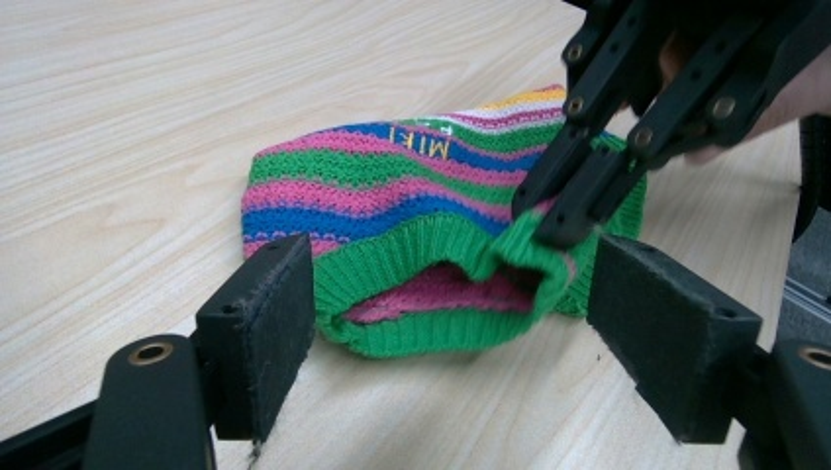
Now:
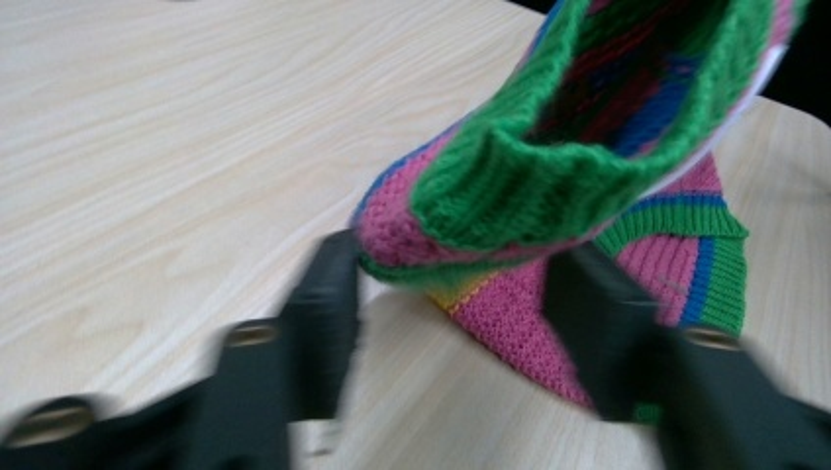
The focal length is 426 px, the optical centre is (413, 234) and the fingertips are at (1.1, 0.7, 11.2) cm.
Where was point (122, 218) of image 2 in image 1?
[147, 136]
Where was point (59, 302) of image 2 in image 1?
[91, 197]
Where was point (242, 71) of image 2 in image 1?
[259, 23]
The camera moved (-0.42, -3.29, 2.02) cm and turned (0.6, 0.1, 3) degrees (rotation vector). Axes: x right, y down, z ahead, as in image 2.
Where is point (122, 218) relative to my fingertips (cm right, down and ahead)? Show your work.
Same point in image 1: (147, 136)
Lens distortion: small
Corrected for the turn = (147, 136) rotated by (-0.6, -0.1, -3) degrees = (142, 155)
Disparity in y = 155 - 218 = -63 px
Pixels from centre = 155 - 234 = -79 px
Depth = (focal length * move down - pixels from centre * move ahead) / disparity = (426 * (-3.29) - (-79) * 2.02) / (-63) = (-1401.54 - (-159.58)) / (-63) = -1241.96 / (-63) = 19.7 cm
Right of the camera = (x - centre x) * depth / focal length = (122 - 413) * 19.7 / 426 = -13.5 cm
Down from the camera = (y - centre y) * depth / focal length = (218 - 234) * 19.7 / 426 = -0.7 cm
From the fingertips = (right, down, depth) - fingertips = (-13.5, -0.7, 19.7) - (1.1, 0.7, 11.2) = (-14.6, -1.4, 8.5) cm
Is that point where the fingertips would close? no
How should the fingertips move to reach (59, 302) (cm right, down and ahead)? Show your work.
Same point in image 1: (91, 197)
Lens distortion: small
Corrected for the turn = (91, 197) rotated by (-0.6, -0.1, -3) degrees = (89, 218)
Disparity in y = 218 - 302 = -84 px
Pixels from centre = 218 - 234 = -16 px
Depth = (focal length * move down - pixels from centre * move ahead) / disparity = (426 * (-3.29) - (-16) * 2.02) / (-84) = (-1401.54 - (-32.32)) / (-84) = -1369.22 / (-84) = 16.3 cm
Right of the camera ≈ -13.7 cm
Down from the camera ≈ 2.7 cm
From the fingertips = (right, down, depth) - fingertips = (-13.7, 2.7, 16.3) - (1.1, 0.7, 11.2) = (-14.8, 2.0, 5.1) cm
Is that point where the fingertips would close? no
